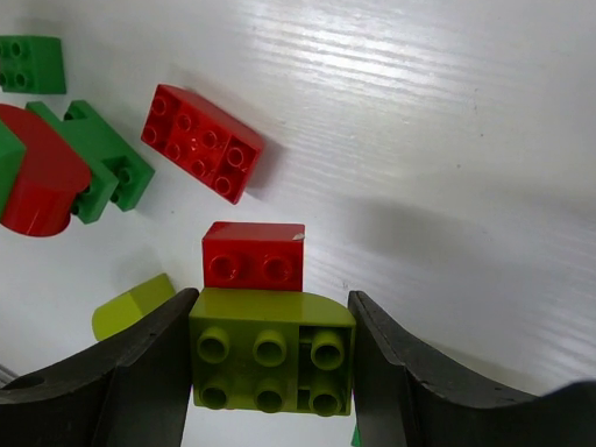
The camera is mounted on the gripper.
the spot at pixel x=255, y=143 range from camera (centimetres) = 21
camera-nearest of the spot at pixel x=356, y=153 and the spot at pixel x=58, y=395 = spot at pixel x=58, y=395
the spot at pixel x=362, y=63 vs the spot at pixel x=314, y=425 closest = spot at pixel x=362, y=63
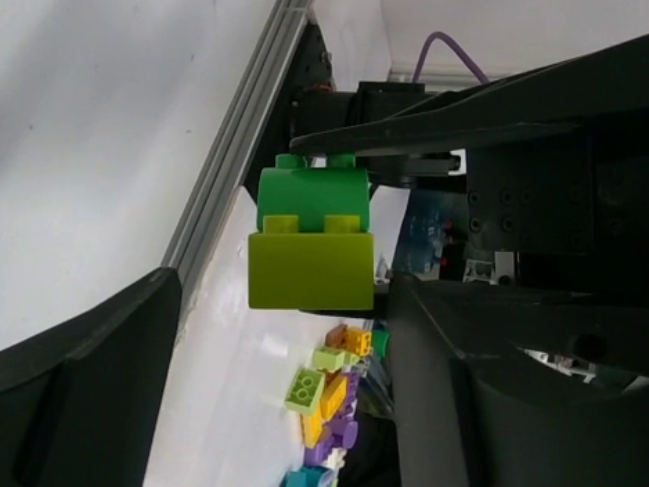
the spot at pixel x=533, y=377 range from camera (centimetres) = 8
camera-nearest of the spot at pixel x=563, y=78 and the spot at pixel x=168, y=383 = spot at pixel x=563, y=78
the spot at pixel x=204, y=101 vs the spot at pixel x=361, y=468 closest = spot at pixel x=204, y=101
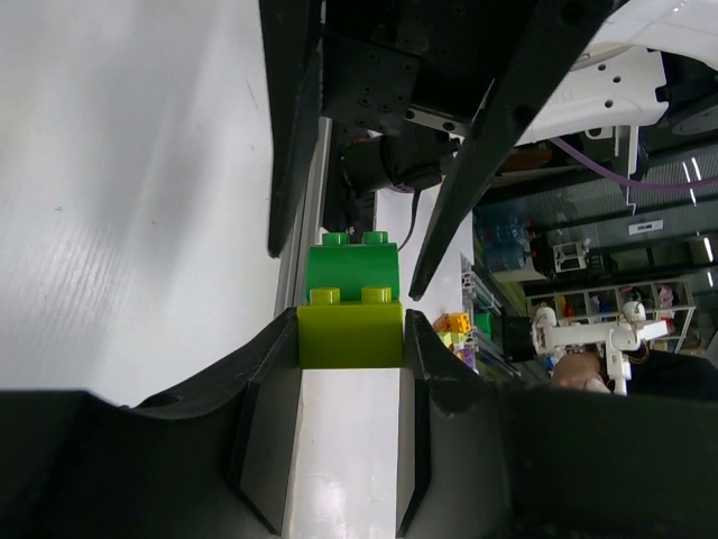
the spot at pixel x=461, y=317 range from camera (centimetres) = 77
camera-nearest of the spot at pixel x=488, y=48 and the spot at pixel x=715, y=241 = spot at pixel x=488, y=48
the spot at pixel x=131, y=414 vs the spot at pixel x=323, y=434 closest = spot at pixel x=131, y=414
